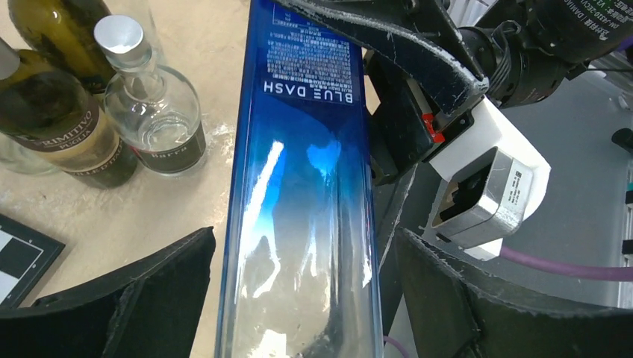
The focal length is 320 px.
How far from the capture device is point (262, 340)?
4.26 inches

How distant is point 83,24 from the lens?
0.277 metres

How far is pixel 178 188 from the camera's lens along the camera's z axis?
0.447 meters

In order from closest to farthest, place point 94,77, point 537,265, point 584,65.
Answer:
point 584,65 < point 94,77 < point 537,265

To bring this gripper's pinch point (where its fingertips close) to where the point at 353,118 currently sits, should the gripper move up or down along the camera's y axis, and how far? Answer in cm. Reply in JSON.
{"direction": "up", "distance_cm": 5.3}

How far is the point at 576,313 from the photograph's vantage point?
1.82 inches

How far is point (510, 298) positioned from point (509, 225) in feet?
0.293

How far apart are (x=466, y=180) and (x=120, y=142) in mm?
366

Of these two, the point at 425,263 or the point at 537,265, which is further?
the point at 537,265

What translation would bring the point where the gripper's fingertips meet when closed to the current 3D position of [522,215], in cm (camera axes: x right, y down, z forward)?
(10.2, -0.8, 0.1)

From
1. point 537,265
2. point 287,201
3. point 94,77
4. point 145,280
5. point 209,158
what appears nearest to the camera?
point 145,280

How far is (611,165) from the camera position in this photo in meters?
0.667

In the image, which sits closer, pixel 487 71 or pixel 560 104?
pixel 487 71

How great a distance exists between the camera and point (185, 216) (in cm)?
43.8

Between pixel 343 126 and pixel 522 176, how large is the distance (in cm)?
9.3

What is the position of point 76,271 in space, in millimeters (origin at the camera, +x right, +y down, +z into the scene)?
(-300, 109, 388)

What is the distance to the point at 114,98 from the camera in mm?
304

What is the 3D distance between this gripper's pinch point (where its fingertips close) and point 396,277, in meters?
0.374

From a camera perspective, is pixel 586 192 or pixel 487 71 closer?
pixel 487 71

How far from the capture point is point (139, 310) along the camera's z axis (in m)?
0.085

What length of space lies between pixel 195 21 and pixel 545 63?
20.18 inches

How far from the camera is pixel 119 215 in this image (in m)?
0.417

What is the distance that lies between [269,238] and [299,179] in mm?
27

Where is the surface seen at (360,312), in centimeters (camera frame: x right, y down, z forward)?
(1.4, 4.8, 11.8)

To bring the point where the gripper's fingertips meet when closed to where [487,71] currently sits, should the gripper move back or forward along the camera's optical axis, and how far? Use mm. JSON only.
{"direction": "forward", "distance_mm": 45}

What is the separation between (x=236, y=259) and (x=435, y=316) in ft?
0.227

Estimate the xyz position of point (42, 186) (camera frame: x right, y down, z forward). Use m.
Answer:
(-0.355, 0.006, 0.404)
